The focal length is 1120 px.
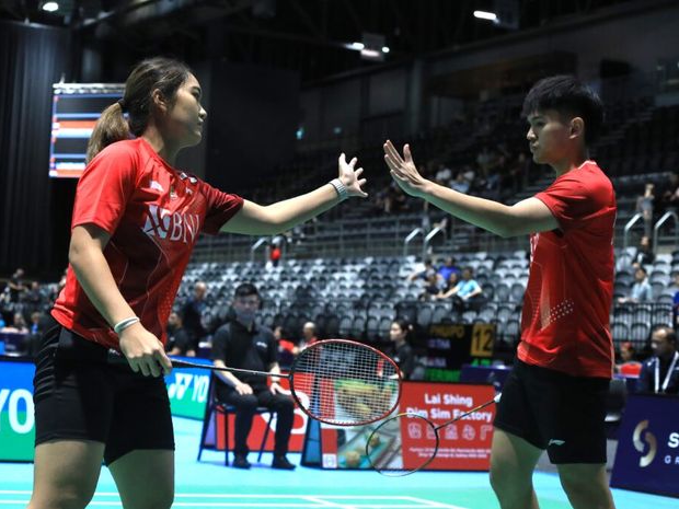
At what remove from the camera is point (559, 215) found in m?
3.33

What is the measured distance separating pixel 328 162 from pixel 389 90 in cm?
451

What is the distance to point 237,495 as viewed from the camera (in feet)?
24.4

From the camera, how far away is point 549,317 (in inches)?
138

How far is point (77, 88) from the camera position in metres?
19.5

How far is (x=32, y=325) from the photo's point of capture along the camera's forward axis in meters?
20.2

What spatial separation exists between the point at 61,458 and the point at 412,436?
6.70 meters

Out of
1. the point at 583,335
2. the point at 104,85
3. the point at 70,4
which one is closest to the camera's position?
the point at 583,335

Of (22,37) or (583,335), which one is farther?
(22,37)

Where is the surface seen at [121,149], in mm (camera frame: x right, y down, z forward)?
(-571, -275, 2917)

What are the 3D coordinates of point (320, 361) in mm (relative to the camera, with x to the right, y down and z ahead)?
(-63, 352, 3667)

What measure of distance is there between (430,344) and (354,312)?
11.9ft

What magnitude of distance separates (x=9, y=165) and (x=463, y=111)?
12.3 m

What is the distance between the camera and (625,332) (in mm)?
13855

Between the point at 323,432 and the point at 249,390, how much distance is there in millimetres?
722

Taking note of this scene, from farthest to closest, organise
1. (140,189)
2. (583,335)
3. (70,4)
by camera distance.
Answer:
1. (70,4)
2. (583,335)
3. (140,189)

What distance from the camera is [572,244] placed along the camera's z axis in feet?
11.2

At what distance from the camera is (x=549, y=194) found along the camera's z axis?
11.0 ft

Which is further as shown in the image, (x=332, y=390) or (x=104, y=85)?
(x=104, y=85)

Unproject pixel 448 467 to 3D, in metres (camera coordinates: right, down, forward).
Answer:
(0.91, 1.79, 9.40)

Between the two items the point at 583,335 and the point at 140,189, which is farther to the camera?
the point at 583,335

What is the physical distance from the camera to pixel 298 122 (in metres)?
34.5

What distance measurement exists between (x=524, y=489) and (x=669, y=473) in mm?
5032
